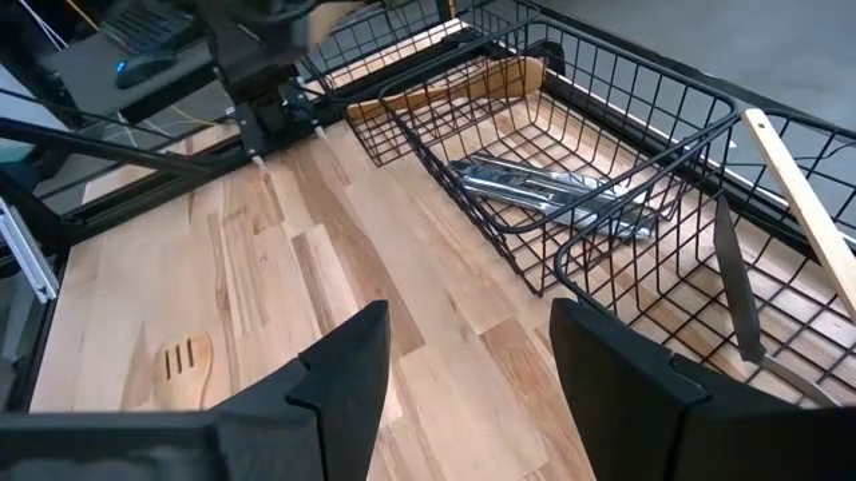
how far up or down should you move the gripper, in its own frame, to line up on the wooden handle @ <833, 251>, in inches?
down by 1.6 in
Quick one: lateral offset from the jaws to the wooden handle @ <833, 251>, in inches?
right by 9.0 in
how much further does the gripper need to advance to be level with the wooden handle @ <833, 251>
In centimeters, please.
around 14.3 cm
